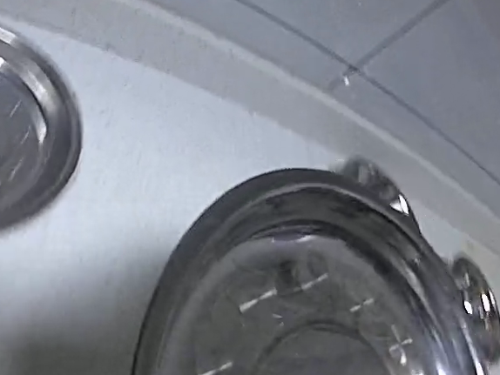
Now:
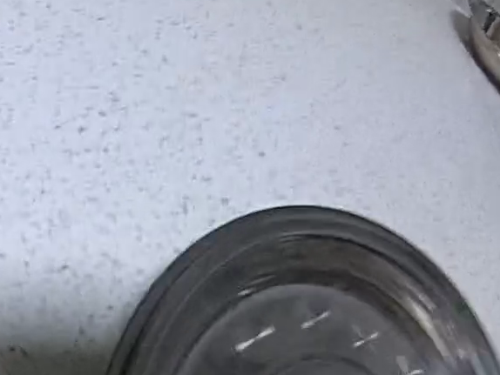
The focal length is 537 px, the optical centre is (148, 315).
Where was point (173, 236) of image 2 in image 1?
out of view
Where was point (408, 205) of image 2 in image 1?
out of view
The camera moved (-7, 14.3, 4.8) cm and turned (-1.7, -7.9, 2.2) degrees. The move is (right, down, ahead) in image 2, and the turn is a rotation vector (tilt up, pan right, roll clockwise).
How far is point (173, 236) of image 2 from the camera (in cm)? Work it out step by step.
Same point in image 1: out of view, so can't triangulate
Estimated depth ≈ 19.5 cm
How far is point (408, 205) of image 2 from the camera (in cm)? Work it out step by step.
Same point in image 1: out of view, so can't triangulate
Estimated depth ≈ 25.9 cm
